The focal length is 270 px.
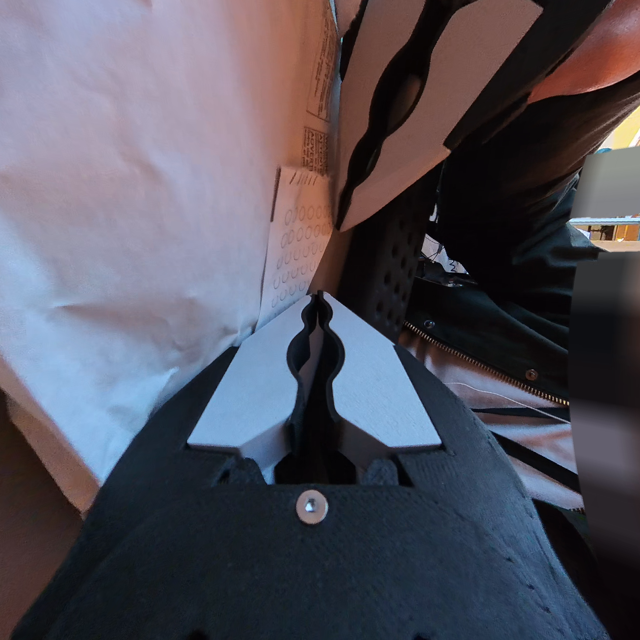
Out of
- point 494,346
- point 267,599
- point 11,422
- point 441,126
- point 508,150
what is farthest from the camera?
point 494,346

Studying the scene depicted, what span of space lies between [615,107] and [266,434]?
0.26 metres

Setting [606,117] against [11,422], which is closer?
[11,422]

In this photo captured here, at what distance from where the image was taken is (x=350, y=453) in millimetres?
72

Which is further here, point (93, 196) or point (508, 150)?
point (508, 150)

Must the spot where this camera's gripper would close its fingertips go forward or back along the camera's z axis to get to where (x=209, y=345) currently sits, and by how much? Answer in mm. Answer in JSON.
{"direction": "back", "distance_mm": 61}

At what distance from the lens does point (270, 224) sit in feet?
0.33

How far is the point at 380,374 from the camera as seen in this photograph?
8.4 cm

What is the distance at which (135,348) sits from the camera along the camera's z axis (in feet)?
0.21

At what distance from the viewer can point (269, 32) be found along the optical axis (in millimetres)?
70

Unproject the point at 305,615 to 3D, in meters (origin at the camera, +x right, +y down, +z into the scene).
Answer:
(-0.002, 0.043, 0.039)

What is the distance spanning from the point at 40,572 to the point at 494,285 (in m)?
0.43

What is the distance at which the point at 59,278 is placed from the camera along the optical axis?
0.04m

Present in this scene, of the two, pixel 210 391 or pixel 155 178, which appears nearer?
pixel 155 178

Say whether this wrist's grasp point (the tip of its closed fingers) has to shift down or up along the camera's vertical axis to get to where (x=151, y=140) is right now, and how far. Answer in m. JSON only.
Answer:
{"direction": "up", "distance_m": 0.017}

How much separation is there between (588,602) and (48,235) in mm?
439

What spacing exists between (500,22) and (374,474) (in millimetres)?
141

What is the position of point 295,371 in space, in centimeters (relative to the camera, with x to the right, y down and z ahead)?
(-0.9, 1.8, 9.6)

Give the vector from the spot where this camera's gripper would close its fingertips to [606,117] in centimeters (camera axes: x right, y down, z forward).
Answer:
(18.0, -11.3, 1.6)

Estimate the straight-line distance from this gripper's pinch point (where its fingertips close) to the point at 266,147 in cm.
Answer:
8.1

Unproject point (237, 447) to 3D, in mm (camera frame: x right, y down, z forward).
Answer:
(-20, 30, 64)

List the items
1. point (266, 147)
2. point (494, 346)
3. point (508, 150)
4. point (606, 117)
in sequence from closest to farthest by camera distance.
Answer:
point (266, 147)
point (606, 117)
point (508, 150)
point (494, 346)

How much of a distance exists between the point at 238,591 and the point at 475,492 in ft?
0.15

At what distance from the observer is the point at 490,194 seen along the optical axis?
257 millimetres

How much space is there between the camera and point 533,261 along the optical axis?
0.32 metres

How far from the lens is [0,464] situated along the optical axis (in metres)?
0.06

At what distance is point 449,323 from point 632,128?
18.502 ft
